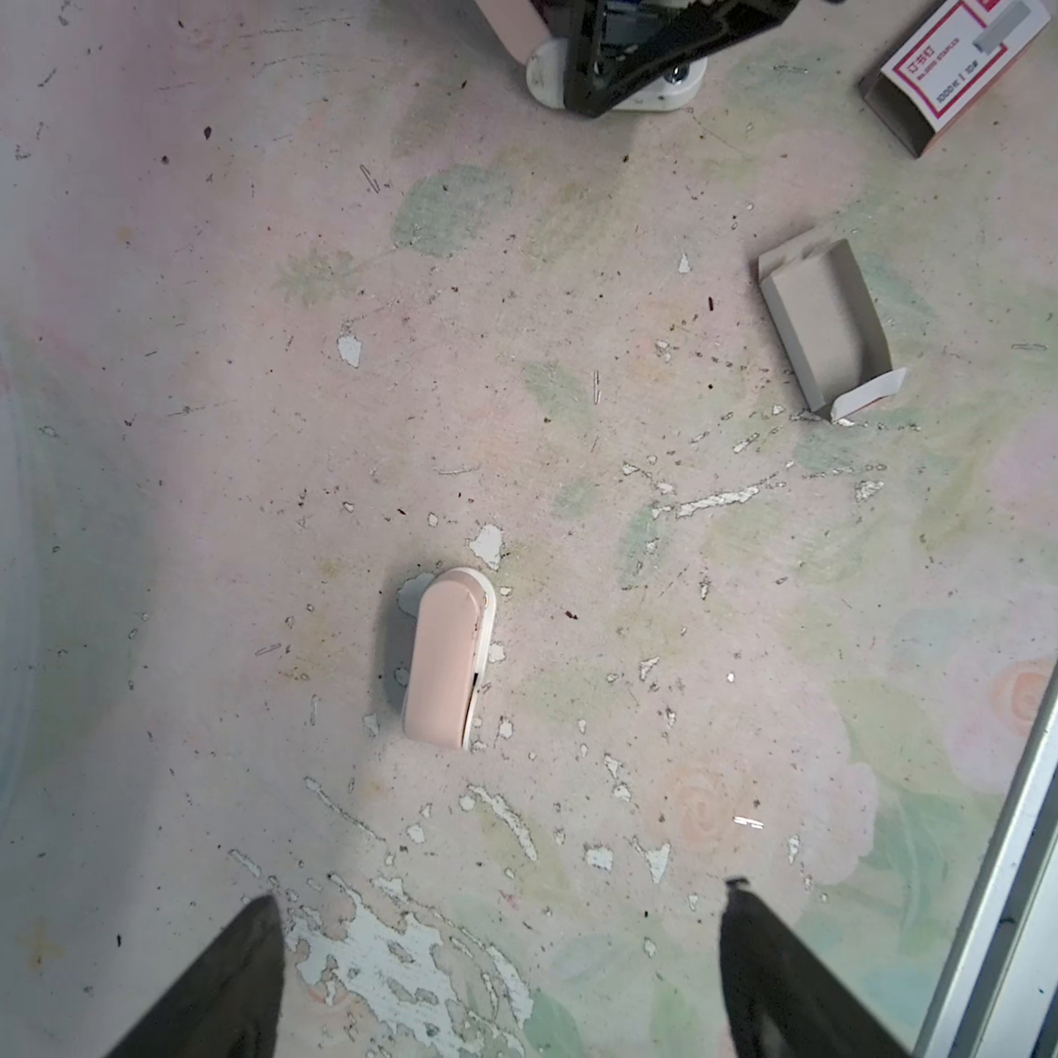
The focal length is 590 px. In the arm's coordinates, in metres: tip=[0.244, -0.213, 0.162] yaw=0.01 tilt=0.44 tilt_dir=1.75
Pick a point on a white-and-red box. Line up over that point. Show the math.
White-and-red box: pixel (964, 46)
Going straight down, the gripper lands at: (520, 696)
Offset right in the picture ≈ 0.157 m
Offset up in the picture ≈ 0.223 m
Picture right, in the arm's axes = (cos(yaw), sin(yaw)) = (cos(0.01), sin(0.01)) = (1.000, 0.010)
Picture up, in the arm's axes = (-sin(yaw), cos(yaw)) = (-0.010, 1.000)
Move = offset right × picture right + offset up × picture up = 0.157 × (1.000, 0.010) + 0.223 × (-0.010, 1.000) = (0.155, 0.225) m
Target = tip + move = (0.244, -0.213) + (0.155, 0.225) = (0.399, 0.012) m
Distance to move = √(0.155² + 0.225²) = 0.273 m
Already lined up (within 0.02 m)? 0.273 ≥ 0.02, so no
